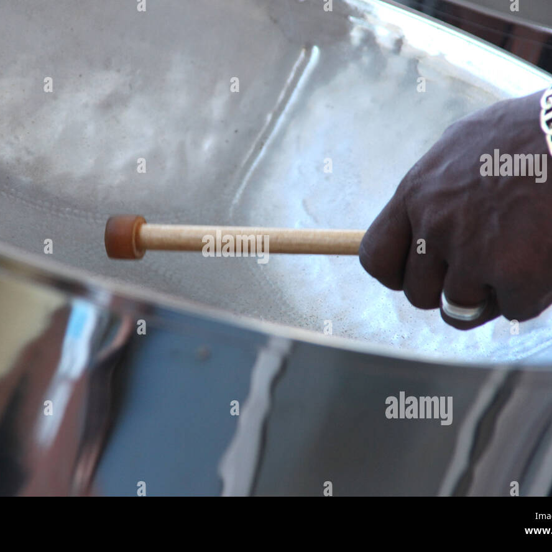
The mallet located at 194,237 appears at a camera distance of 718 millimeters.
